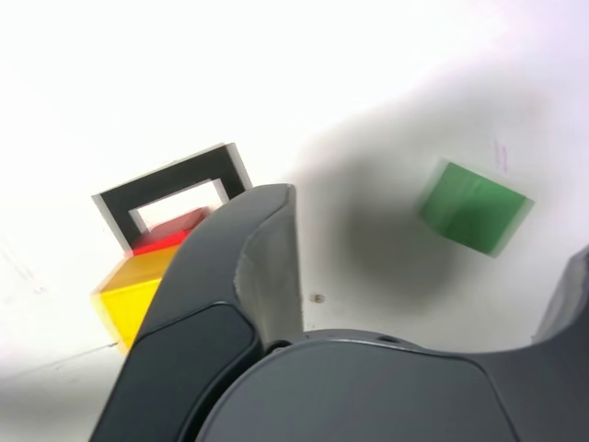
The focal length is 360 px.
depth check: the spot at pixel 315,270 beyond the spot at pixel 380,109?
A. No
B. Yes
B

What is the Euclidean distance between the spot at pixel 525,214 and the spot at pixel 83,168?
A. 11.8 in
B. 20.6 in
A

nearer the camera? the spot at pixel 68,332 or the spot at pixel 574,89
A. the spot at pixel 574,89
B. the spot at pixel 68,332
A

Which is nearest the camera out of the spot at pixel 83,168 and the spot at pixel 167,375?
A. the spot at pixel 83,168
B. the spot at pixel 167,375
B

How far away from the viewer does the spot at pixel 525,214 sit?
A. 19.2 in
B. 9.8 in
B

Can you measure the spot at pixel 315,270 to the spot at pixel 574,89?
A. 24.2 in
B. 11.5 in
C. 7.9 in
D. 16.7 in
C

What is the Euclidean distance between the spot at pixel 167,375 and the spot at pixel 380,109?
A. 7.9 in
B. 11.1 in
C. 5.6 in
A

